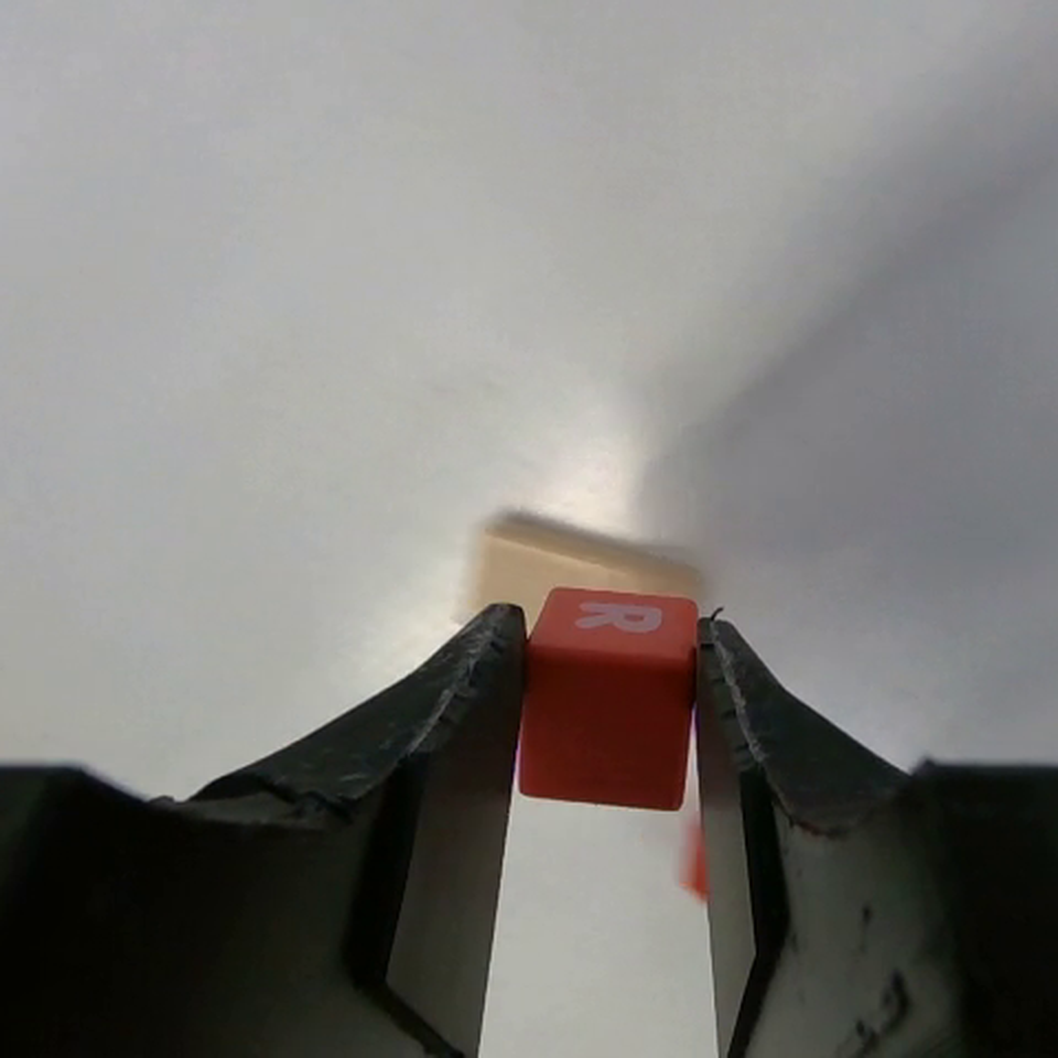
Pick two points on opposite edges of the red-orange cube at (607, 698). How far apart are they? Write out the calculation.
Physical size ≈ 3.6 cm
Edges: (598, 804), (618, 593)
Size in pixels = √((618 − 598)² + (804 − 593)²) = 212 px
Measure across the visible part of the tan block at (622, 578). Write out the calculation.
Physical size ≈ 6.2 cm
Edges: (479, 565), (701, 586)
Size in pixels = √((701 − 479)² + (586 − 565)²) = 223 px
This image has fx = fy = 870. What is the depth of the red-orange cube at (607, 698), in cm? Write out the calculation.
Depth = focal length × physical size / size in pixels = 870 × 3.6 / 212 = 14.8 cm
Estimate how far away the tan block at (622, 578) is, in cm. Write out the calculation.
Depth = focal length × physical size / size in pixels = 870 × 6.2 / 223 = 24.2 cm
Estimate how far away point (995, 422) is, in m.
0.223
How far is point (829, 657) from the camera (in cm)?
24.0
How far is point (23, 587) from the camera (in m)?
0.267
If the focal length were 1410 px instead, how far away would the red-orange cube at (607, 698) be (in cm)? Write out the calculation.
Depth = focal length × physical size / size in pixels = 1410 × 3.6 / 212 = 23.9 cm
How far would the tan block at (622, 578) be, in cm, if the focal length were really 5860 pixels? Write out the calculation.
Depth = focal length × physical size / size in pixels = 5860 × 6.2 / 223 = 162.9 cm
